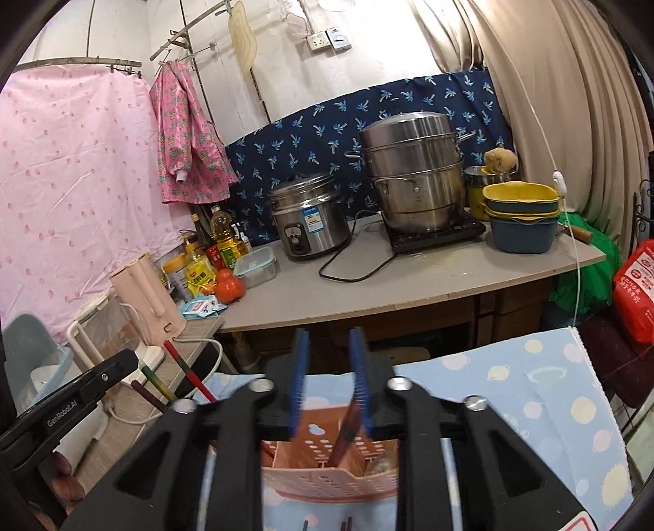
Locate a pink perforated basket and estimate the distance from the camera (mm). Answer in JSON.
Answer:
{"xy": [327, 482], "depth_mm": 181}

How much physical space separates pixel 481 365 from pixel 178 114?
1244mm

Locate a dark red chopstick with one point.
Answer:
(346,433)

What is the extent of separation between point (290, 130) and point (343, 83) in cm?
32.7

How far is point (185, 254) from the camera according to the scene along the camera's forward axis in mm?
828

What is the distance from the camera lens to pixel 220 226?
0.887m

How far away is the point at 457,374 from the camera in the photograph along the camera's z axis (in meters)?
0.337

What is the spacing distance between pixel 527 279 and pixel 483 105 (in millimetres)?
694

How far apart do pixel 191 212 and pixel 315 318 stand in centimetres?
82.4

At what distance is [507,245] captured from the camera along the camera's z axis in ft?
1.694

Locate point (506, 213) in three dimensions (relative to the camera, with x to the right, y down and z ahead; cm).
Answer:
(40.8, -14.0, 46.7)

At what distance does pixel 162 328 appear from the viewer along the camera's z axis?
0.566 metres

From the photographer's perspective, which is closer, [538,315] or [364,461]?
[364,461]

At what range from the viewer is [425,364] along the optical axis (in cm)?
38.1

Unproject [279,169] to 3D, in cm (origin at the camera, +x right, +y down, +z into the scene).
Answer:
(-20.7, -44.4, 99.5)

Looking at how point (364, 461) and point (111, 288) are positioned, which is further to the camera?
point (111, 288)

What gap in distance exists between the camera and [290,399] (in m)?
0.072

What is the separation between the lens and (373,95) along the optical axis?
78.0 cm
